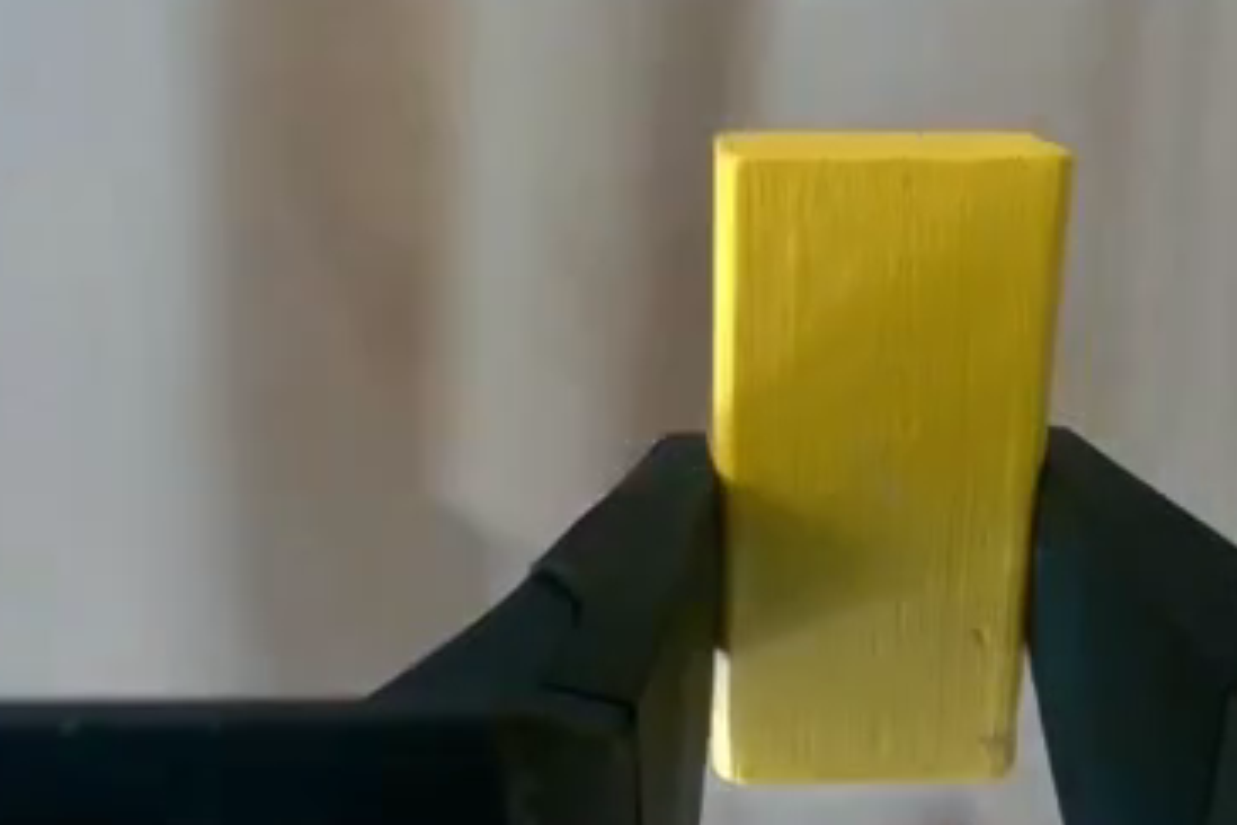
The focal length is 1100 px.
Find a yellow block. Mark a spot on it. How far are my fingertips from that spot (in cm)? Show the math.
Where the fingertips would meet: pixel (869, 492), depth: about 11.0 cm
Yellow block: pixel (883, 228), depth: about 8.8 cm
Forward = object depth - fingertip depth = 8.8 - 11.0 = -2.2 cm
Right of the fingertips: about -0.1 cm
Down from the fingertips: about -2.5 cm
Straight-line distance = sqrt(forward^2 + right^2 + down^2) = sqrt((-2.2)^2 + (-0.1)^2 + (-2.5)^2) = 3.3 cm
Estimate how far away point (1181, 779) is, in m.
0.069
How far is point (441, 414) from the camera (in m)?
0.168
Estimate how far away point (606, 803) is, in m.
0.064
